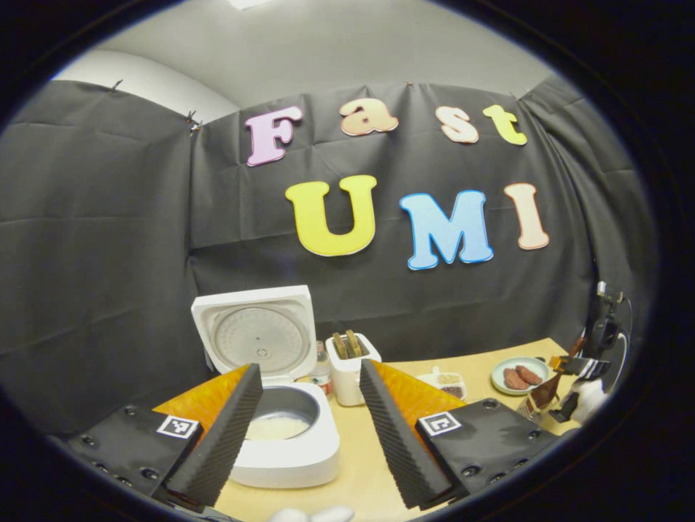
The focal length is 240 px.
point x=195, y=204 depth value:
97.8 cm
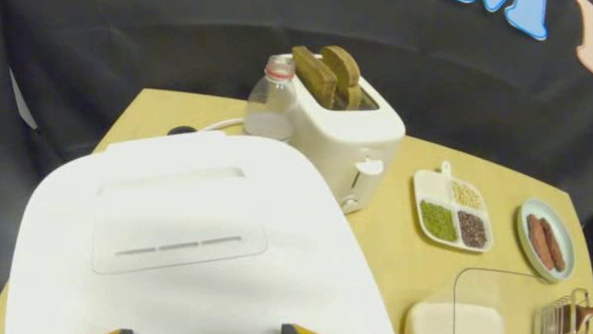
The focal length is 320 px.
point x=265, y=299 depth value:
18.2 cm
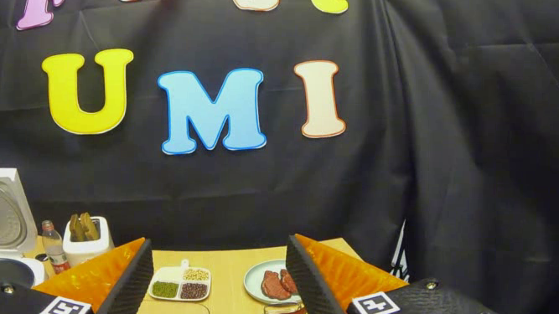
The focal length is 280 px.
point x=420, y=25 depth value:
88.8 cm
